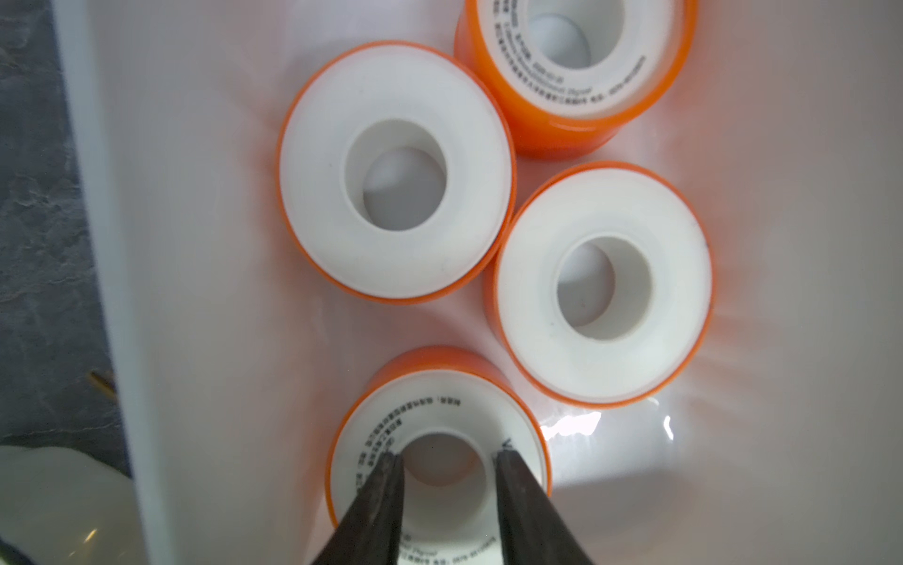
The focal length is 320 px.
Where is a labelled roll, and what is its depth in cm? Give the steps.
Location: (359, 157)
Opposite edges: (277, 172), (515, 172)
Span in the image = 515 - 277 = 238 px
Actual span ≈ 6.9 cm
Distance from the camera = focal length · actual span / span in the image = 320 · 6.9 / 238 = 9.3 cm
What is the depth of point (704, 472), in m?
0.12
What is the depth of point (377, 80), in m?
0.09
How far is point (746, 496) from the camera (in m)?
0.10
